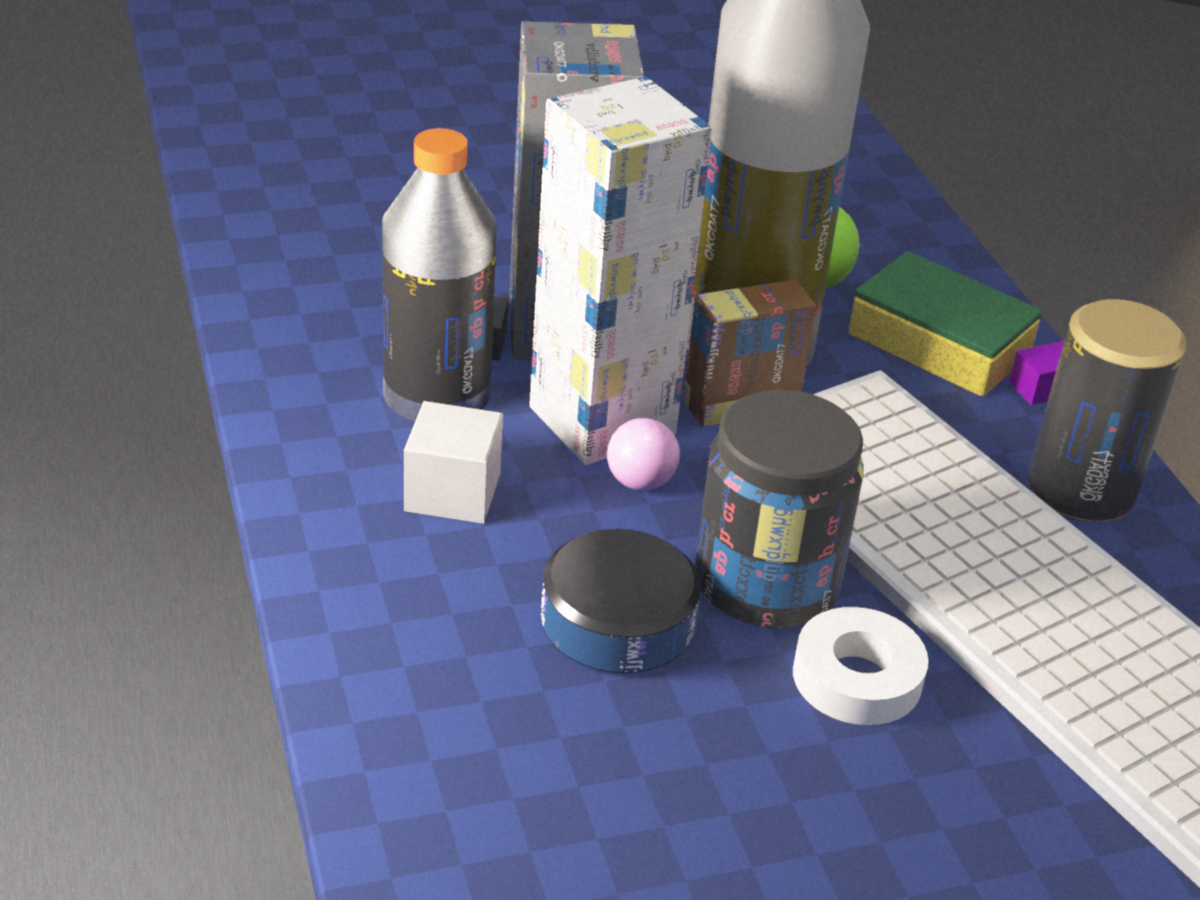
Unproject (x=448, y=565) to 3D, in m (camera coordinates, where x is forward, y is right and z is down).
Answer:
(1.025, -0.085, 0.065)

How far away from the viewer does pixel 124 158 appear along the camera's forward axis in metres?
2.810

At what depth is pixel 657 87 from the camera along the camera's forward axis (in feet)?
3.388

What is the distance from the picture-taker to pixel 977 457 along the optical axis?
1114 mm

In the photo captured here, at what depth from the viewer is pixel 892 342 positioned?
47.72 inches

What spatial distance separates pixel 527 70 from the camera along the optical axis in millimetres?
1061

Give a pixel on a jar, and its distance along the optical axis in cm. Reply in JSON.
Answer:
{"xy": [779, 507], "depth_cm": 94.3}

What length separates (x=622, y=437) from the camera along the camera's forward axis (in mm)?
1068

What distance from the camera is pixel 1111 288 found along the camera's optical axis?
2.708 m

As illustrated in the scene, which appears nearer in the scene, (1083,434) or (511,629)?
(511,629)

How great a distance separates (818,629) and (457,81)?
2.251 ft

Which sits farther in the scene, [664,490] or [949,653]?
[664,490]

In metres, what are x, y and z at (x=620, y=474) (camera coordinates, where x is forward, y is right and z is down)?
(1.071, 0.012, 0.014)

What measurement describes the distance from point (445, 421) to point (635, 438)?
0.111 meters

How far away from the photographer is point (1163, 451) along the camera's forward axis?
94.46 inches

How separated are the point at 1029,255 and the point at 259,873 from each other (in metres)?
1.571

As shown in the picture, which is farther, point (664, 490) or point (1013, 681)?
point (664, 490)

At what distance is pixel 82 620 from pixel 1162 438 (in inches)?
55.01
